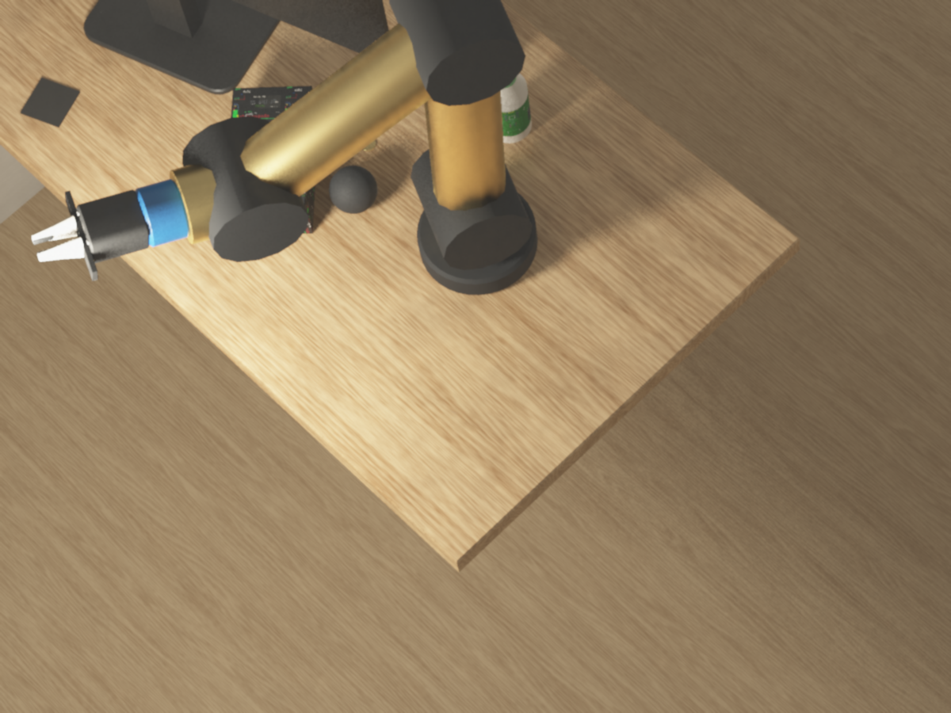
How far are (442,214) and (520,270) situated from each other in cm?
13.8

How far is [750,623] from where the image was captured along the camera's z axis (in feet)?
11.244

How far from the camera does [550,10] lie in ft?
12.817

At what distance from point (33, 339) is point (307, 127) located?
4.368 ft

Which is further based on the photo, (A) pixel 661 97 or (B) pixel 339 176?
(A) pixel 661 97

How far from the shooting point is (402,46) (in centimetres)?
245.3

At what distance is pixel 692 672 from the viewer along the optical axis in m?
3.403

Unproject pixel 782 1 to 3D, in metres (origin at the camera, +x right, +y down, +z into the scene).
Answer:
(0.483, -0.558, 3.875)

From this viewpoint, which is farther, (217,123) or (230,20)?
(230,20)

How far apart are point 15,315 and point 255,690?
28.51 inches

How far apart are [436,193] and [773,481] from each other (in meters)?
0.989

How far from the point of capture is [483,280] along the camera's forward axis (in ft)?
9.180

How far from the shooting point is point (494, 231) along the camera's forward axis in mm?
2728

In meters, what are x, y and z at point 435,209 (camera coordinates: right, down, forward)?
(-0.044, -0.163, 2.736)

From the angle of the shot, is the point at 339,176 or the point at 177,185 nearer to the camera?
the point at 177,185

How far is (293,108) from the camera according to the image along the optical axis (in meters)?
2.530

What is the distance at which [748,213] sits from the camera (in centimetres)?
284.5
